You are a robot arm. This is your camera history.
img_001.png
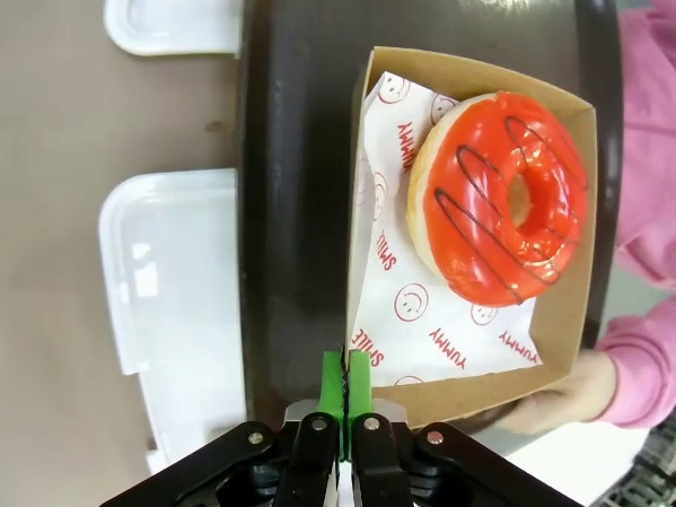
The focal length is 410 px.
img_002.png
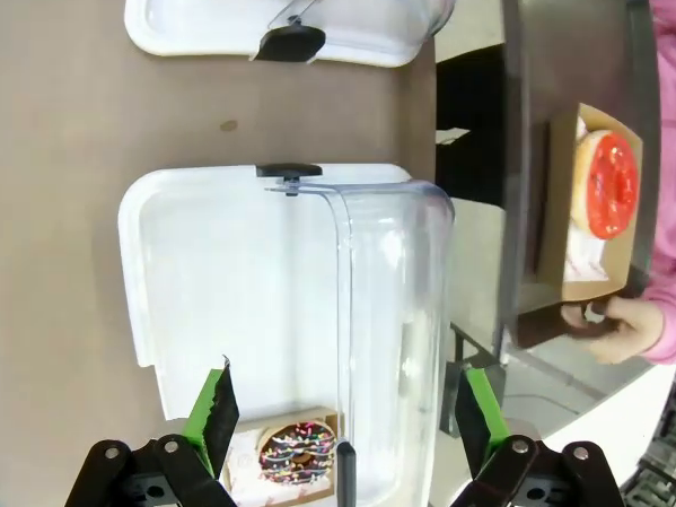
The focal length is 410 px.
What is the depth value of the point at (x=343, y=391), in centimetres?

Roughly 47.5 cm from the viewpoint.

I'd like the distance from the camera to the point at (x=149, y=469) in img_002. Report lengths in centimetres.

That's 8.4 cm.

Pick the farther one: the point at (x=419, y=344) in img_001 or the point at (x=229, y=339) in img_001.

The point at (x=229, y=339) in img_001 is deeper.

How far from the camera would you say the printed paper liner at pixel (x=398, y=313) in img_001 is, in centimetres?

Close to 17.2 cm.

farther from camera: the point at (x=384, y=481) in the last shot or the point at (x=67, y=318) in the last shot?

The point at (x=384, y=481) in the last shot is deeper.

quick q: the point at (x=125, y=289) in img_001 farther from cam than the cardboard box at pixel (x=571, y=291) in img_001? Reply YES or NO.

YES

